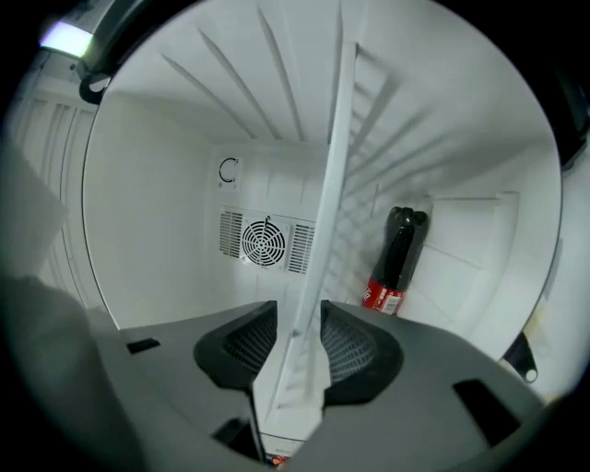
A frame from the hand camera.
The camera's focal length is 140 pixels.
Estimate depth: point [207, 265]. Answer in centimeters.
Roughly 27.6 cm.
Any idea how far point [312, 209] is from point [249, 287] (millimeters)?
It's about 198 mm.
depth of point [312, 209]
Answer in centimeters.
22.9 cm or so.
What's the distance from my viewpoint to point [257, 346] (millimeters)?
About 72 mm from the camera.
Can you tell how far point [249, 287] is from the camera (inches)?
The camera is 10.6 in from point [249, 287].
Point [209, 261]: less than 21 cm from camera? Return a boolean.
false
